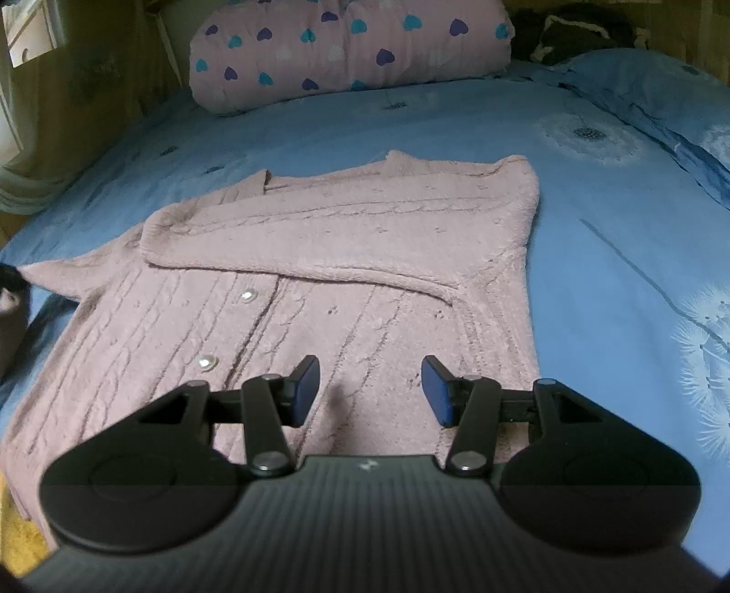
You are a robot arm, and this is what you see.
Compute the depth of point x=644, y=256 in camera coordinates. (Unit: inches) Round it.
The depth is 8 inches.
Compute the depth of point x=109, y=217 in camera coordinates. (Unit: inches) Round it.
The depth is 21 inches.
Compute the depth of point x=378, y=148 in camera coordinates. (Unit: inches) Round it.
The depth is 17 inches.
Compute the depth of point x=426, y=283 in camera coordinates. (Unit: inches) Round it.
The depth is 8 inches.
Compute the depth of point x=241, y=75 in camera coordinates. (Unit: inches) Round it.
The depth is 27 inches.
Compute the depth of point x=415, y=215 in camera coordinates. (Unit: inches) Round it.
The depth is 11 inches.
